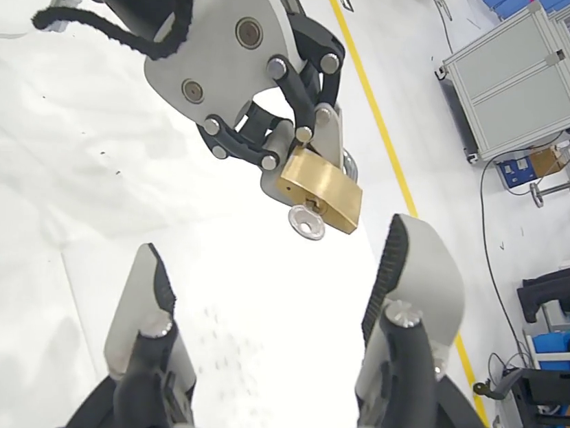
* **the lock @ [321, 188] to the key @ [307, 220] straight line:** 17 mm
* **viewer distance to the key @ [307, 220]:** 155 mm
